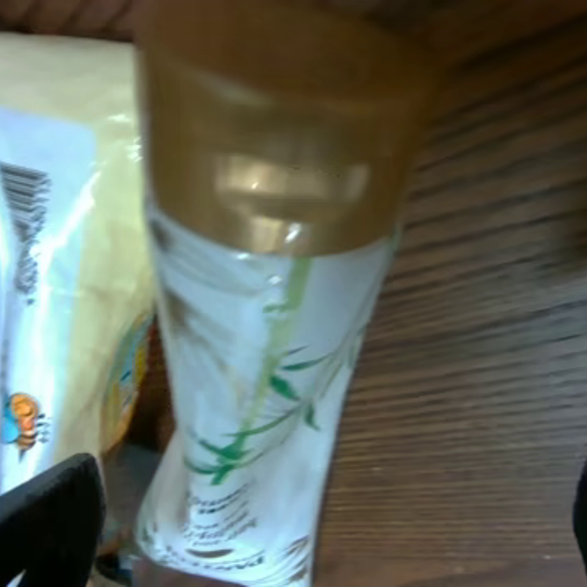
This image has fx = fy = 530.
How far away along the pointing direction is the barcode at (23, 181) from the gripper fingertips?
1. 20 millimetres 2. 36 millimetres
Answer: 2
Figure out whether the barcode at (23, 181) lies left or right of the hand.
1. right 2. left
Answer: 2
